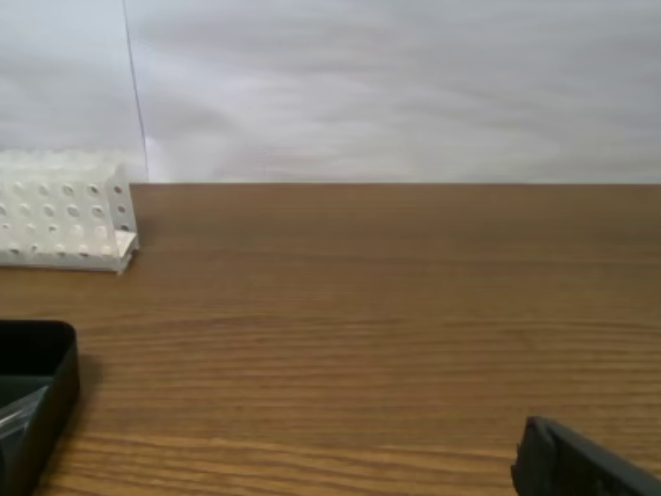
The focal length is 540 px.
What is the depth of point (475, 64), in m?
0.551
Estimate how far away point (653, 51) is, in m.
0.530
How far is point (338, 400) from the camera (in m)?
0.345
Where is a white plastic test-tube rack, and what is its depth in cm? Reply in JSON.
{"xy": [25, 208], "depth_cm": 46.4}
